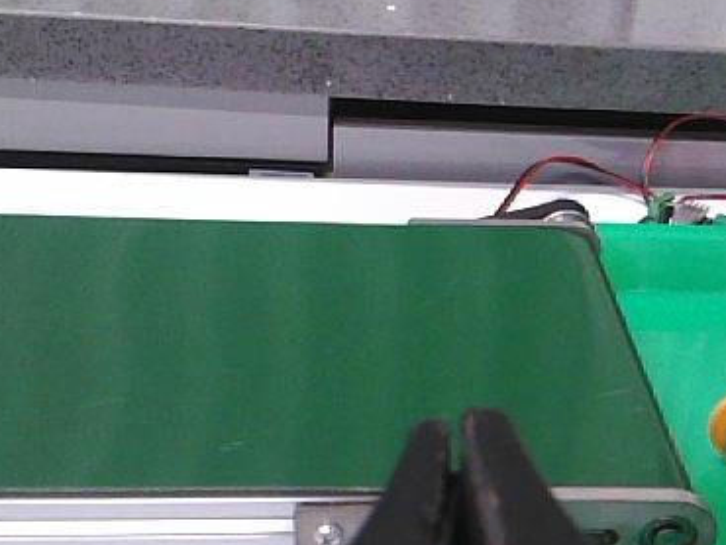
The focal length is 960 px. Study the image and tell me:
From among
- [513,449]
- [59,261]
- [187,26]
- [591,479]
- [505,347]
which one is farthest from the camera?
[187,26]

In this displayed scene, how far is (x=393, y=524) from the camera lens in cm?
8.8

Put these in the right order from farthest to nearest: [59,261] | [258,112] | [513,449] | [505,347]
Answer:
1. [258,112]
2. [59,261]
3. [505,347]
4. [513,449]

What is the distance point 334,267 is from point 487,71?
0.215 metres

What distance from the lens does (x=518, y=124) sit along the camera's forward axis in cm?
56.8

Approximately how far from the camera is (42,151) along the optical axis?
57.4 centimetres

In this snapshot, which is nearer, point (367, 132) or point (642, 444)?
point (642, 444)

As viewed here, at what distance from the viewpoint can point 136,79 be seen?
53.0 cm

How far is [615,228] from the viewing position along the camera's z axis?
1.531ft

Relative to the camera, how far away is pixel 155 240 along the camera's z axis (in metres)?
0.371

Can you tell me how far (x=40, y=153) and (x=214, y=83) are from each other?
0.118 m

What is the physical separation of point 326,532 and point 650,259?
0.855ft

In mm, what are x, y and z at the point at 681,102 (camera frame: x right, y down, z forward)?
(181, -96, 534)

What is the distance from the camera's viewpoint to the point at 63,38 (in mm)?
518

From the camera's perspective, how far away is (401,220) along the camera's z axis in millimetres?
532

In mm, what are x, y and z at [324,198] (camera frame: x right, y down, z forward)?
(-22, -42, 552)

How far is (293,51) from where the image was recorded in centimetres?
52.1

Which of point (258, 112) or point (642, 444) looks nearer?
point (642, 444)

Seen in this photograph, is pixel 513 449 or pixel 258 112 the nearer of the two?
pixel 513 449

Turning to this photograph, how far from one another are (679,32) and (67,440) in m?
0.422

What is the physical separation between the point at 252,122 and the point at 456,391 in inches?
12.03

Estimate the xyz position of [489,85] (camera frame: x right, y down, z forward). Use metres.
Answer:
(0.070, -0.104, 0.529)

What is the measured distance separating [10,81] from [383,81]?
200 mm
